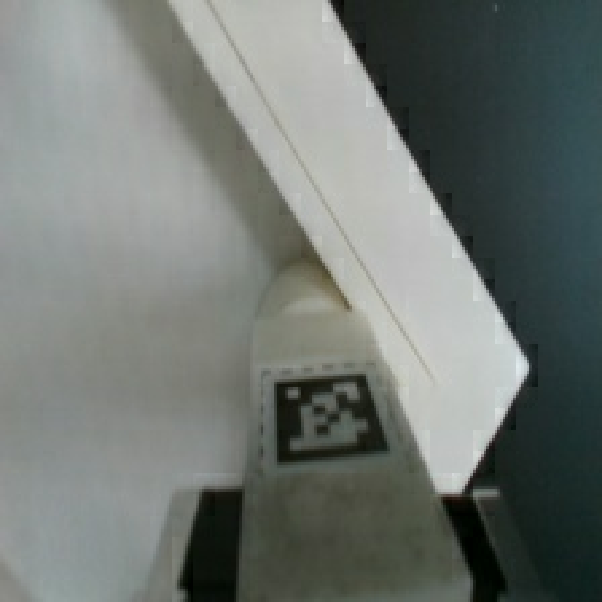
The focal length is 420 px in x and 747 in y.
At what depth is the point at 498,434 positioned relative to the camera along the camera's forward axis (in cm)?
16.1

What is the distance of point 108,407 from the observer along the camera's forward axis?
0.15 m

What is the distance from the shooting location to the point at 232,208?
0.454 feet

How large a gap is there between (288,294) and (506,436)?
92mm

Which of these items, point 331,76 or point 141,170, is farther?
point 141,170

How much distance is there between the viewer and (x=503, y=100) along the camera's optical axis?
5.63 inches

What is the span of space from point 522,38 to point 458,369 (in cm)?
6.8

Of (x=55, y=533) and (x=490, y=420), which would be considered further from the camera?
(x=55, y=533)

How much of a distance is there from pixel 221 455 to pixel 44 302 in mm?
64

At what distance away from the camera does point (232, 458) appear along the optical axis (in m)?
0.15

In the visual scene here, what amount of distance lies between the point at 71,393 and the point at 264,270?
7.0cm

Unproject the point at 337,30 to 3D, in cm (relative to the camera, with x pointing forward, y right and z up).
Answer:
(10.8, 0.8, 3.8)

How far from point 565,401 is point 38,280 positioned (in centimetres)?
18.7

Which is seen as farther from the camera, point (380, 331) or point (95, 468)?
point (95, 468)

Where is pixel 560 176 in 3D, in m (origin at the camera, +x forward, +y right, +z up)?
(0.148, 0.089, 0.024)

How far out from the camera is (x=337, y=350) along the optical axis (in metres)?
0.09

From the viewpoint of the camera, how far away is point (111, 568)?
0.15 metres

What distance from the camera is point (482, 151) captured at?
145 mm

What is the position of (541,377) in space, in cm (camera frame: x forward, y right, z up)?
(15.8, 8.8, -1.7)

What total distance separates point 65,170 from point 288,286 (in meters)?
0.07

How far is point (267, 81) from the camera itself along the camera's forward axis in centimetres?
10.9
